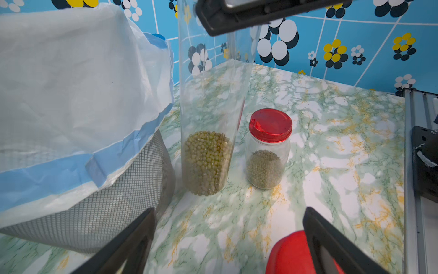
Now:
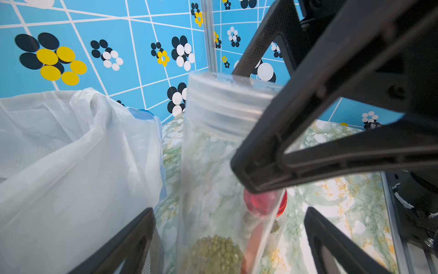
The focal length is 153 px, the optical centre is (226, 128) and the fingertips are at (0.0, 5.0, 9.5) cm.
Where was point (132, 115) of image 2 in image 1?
[146, 38]
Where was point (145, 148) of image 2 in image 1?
[158, 73]
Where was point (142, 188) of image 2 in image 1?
[154, 101]
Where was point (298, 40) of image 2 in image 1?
out of view
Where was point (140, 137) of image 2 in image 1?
[154, 63]
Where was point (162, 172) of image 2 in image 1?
[171, 95]
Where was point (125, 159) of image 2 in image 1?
[138, 70]
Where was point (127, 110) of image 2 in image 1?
[141, 31]
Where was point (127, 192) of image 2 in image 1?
[140, 95]
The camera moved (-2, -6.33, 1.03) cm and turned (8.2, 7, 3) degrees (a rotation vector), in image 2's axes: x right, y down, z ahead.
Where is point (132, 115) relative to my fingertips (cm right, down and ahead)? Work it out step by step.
Same point in image 1: (146, 38)
Lens distortion: small, but non-square pixels can throw off triangulation
Estimated depth ≈ 21.6 cm
Right of the camera = (x - centre x) × depth / focal length = (132 - 226) × 21.6 / 153 = -13.3 cm
Down from the camera = (y - centre y) × depth / focal length = (115 - 128) × 21.6 / 153 = -1.8 cm
Offset = (right, down, depth) - fingertips = (-13.3, -1.8, 21.6) - (0.0, 5.0, 9.5) = (-13.3, -6.8, 12.1) cm
Would the fingertips close on that exact spot? no
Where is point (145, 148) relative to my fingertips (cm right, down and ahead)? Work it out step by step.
Same point in image 1: (158, 73)
Lens distortion: small, but non-square pixels can throw off triangulation
Estimated depth ≈ 20.6 cm
Right of the camera ≈ -10.9 cm
Down from the camera ≈ 2.4 cm
Offset = (right, down, depth) - fingertips = (-10.9, 2.4, 20.6) - (0.0, 5.0, 9.5) = (-10.9, -2.6, 11.1) cm
Would the fingertips close on that exact spot? no
